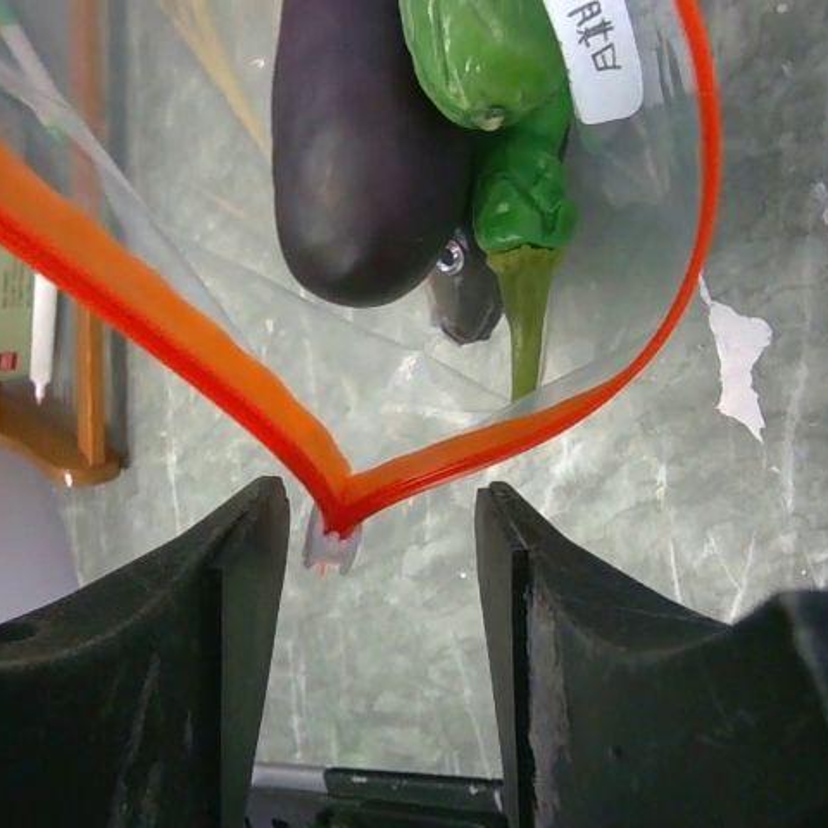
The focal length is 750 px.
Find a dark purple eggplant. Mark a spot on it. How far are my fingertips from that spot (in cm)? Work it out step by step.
Where the fingertips would meet: pixel (379, 504), depth ≈ 14.9 cm
Dark purple eggplant: pixel (371, 154), depth ≈ 16.0 cm
Forward = object depth - fingertip depth = 16.0 - 14.9 = 1.1 cm
Right of the fingertips ≈ -0.2 cm
Down from the fingertips ≈ -7.3 cm
Total distance = sqrt(forward^2 + right^2 + down^2) = sqrt(1.1^2 + (-0.2)^2 + (-7.3)^2) = 7.4 cm
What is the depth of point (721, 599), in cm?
21.9
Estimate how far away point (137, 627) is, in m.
0.08
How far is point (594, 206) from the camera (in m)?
0.23
